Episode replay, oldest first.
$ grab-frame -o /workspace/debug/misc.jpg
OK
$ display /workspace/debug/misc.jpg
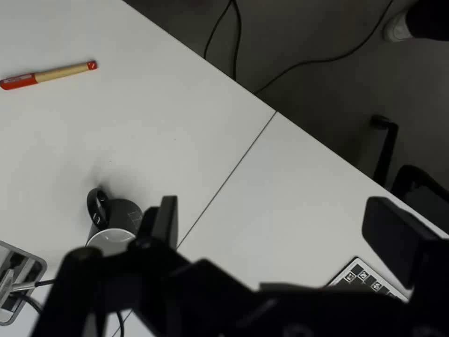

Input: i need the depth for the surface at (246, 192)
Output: 610 mm
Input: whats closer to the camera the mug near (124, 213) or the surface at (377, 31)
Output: the mug near (124, 213)
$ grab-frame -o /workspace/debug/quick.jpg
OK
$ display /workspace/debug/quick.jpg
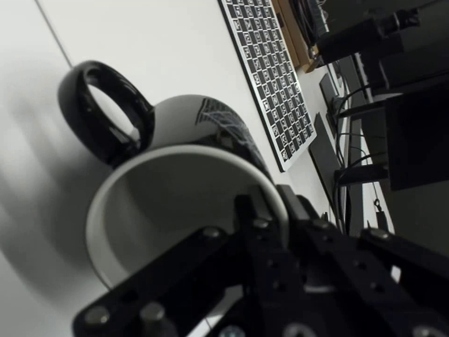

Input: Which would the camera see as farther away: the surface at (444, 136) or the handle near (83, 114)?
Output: the surface at (444, 136)
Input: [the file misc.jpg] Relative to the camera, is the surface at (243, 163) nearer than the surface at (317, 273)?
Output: yes
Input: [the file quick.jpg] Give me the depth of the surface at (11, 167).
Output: 163 mm
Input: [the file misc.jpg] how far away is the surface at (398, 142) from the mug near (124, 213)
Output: 1487 mm
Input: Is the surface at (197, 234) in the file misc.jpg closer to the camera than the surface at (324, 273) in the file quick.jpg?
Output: no
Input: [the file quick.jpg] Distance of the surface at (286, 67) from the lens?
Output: 656 mm
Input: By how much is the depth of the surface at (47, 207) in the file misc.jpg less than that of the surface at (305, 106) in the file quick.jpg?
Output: 149 mm
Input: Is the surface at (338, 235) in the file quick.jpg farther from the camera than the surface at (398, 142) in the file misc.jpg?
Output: no
